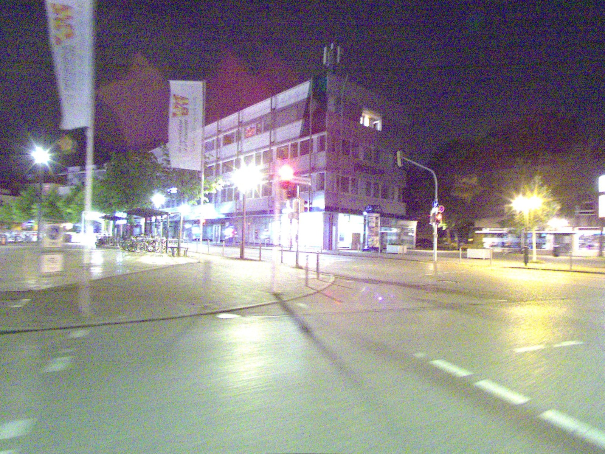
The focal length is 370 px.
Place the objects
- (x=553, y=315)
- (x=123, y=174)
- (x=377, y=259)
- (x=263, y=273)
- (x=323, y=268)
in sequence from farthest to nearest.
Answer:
(x=123, y=174) → (x=377, y=259) → (x=323, y=268) → (x=263, y=273) → (x=553, y=315)

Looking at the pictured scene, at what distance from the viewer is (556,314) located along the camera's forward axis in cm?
735

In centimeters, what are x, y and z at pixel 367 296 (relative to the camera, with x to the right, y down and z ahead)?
(162, 166, 923)

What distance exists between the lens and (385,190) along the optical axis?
4157 cm

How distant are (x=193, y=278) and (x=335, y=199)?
82.5ft

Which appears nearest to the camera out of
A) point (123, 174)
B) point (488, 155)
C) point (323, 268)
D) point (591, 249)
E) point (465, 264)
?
point (323, 268)

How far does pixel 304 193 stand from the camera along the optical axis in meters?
36.5

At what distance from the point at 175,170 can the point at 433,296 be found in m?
15.7

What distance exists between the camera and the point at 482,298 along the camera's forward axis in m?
9.46

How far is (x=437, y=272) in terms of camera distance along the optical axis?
1575 centimetres

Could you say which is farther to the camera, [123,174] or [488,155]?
[488,155]

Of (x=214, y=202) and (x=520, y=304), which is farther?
(x=214, y=202)

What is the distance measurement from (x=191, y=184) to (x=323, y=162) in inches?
665

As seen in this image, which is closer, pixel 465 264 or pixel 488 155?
pixel 465 264

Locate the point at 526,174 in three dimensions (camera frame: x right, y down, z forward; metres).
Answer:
(23.01, -5.22, 37.95)

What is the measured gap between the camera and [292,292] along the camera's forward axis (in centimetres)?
959

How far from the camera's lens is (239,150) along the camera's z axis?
149 ft

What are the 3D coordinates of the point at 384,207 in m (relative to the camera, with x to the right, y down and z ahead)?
(9.04, -2.05, 40.85)

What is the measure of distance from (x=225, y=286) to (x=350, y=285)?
12.2ft

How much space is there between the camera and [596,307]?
27.4 ft

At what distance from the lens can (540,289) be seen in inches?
439

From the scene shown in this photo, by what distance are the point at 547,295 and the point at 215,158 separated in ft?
146

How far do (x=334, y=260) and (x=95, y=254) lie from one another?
40.1 feet
